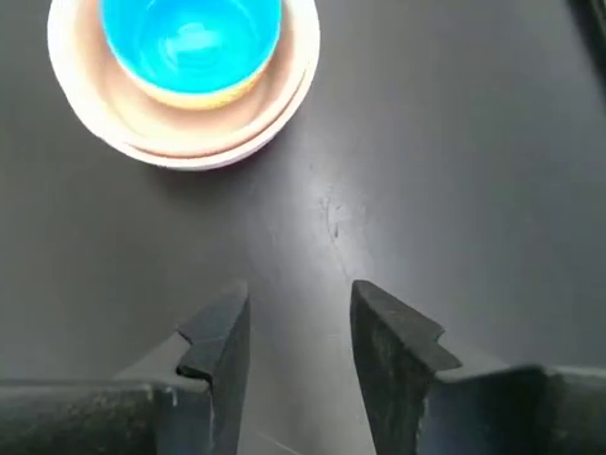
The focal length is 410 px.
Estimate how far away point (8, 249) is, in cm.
38.4
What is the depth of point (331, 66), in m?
0.407
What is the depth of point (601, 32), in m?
0.402
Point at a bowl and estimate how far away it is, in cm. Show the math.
Location: (192, 46)
Edges: (115, 54), (272, 54)
Apparent size = 272 − 115 = 157 px
Real size ≈ 10.6 cm
Depth = focal length × real size / apparent size = 410 × 10.6 / 157 = 27.7 cm
